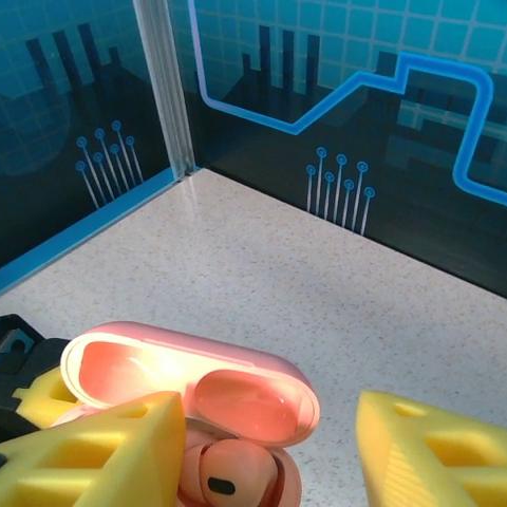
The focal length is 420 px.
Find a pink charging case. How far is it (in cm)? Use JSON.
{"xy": [245, 393], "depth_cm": 9.6}
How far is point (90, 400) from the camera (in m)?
0.096
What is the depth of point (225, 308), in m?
0.601
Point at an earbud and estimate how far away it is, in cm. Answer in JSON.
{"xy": [231, 472], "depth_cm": 8.6}
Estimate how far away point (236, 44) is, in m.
0.658
